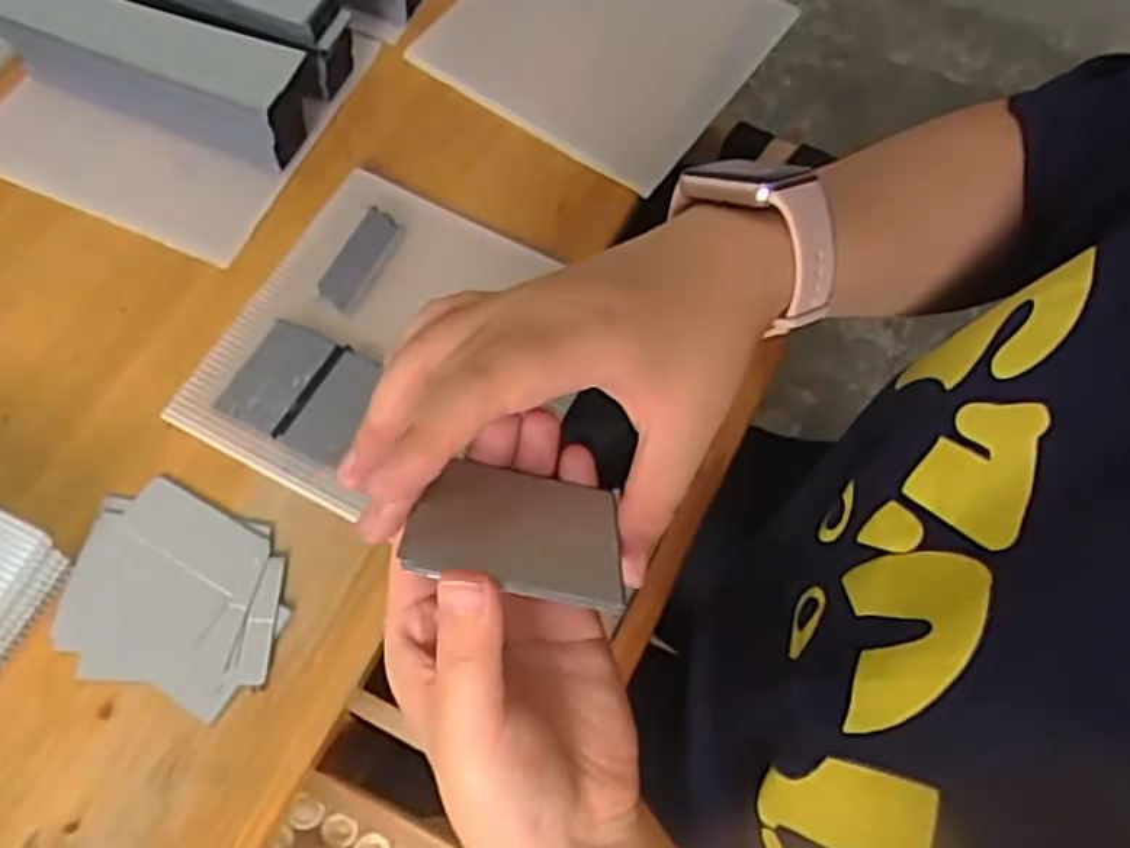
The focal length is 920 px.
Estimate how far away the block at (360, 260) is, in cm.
44.0
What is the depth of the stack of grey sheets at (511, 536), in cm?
27.3
